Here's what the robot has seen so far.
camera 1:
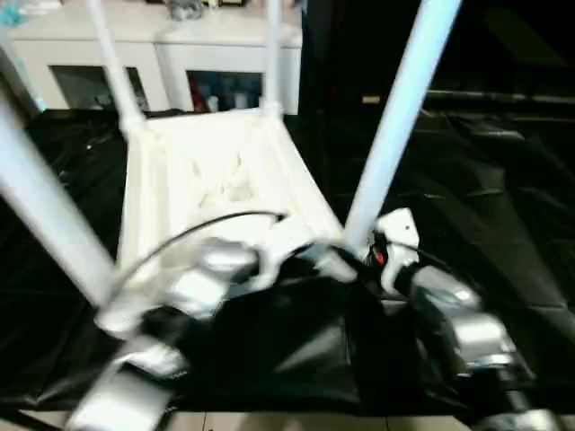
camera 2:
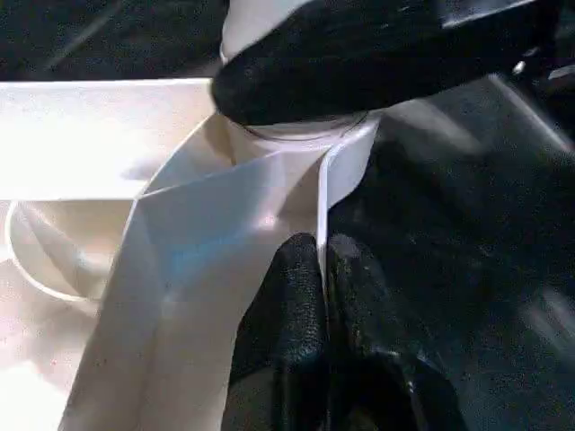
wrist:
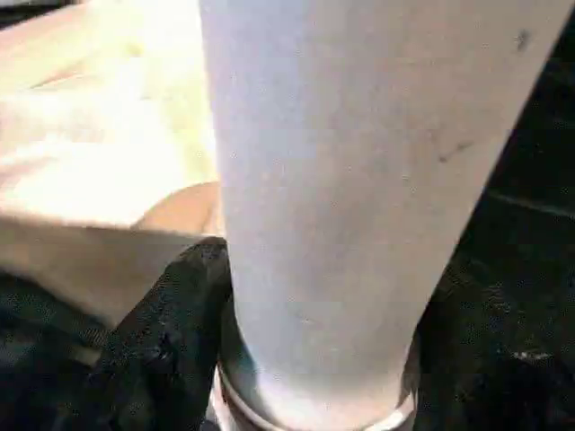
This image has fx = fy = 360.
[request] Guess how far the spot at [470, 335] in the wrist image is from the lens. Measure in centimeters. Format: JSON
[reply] {"estimate_cm": 6.9}
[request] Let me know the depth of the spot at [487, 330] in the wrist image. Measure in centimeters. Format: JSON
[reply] {"estimate_cm": 6.7}
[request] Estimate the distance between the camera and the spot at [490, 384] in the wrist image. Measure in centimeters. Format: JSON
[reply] {"estimate_cm": 6.4}
